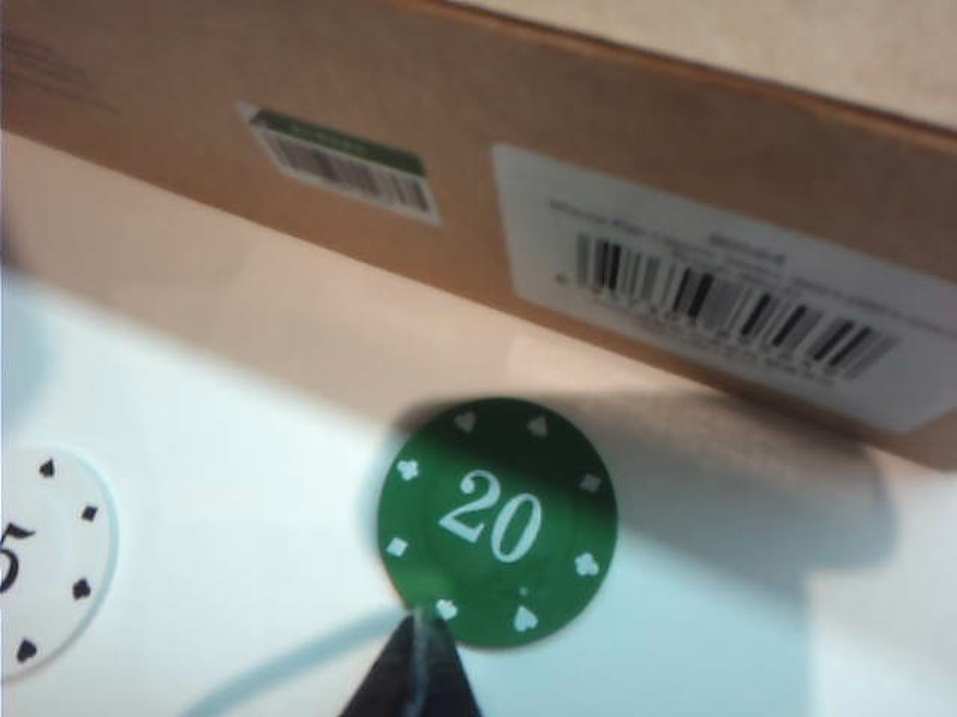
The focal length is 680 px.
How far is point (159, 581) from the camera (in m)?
0.115
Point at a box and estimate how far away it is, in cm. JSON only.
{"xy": [736, 230], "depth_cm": 7.0}
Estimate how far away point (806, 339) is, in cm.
8.5
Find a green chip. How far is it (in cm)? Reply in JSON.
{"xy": [500, 516], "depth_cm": 11.0}
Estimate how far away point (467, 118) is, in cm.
7.2
